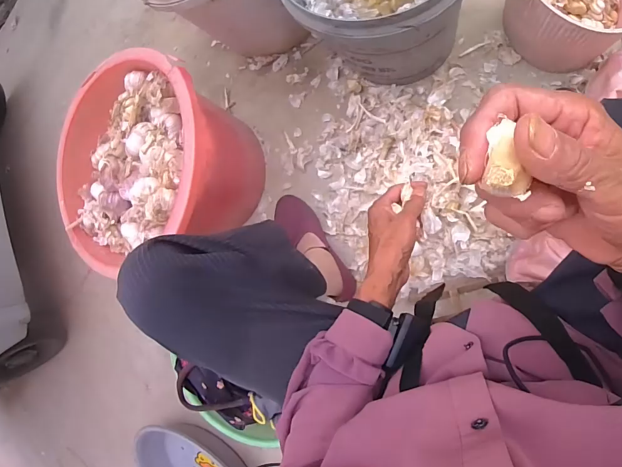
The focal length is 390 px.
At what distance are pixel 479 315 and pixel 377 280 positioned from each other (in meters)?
0.115

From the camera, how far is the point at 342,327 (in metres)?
0.389

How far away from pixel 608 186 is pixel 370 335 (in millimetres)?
288

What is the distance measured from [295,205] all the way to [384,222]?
366 millimetres

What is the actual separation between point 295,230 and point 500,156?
63.0 cm

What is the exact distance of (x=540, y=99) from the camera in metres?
0.138

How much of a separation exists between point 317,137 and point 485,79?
0.352 meters

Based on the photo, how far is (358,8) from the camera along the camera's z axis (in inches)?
19.70

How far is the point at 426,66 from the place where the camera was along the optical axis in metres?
0.644

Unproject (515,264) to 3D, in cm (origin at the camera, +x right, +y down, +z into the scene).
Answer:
(35.6, 6.2, 61.7)

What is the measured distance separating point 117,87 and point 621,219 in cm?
69.6

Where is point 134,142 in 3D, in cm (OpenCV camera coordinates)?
(-30.6, -13.7, 59.2)

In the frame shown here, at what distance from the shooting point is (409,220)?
1.357 feet

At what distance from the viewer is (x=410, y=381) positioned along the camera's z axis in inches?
14.76

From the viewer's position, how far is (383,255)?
16.11 inches

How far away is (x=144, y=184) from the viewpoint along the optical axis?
1.772 ft

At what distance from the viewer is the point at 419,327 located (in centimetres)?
41.6

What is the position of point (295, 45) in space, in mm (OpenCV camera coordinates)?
(-52, -395, 766)
